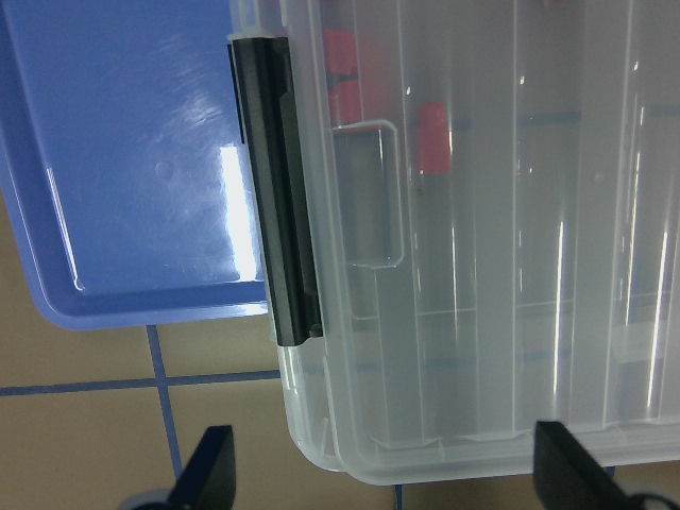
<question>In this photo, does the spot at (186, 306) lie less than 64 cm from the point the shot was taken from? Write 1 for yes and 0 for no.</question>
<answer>1</answer>
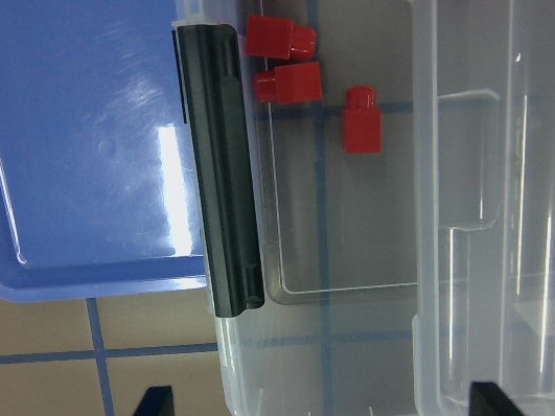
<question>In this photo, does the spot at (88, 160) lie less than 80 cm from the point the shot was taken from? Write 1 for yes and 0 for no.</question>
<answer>1</answer>
